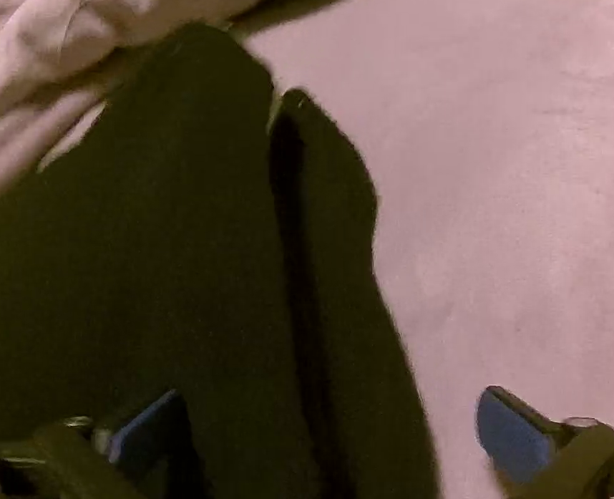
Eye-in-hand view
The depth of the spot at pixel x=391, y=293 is 21.2 centimeters.
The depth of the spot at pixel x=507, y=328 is 18.3 centimeters.
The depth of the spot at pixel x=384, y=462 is 14.9 centimeters.
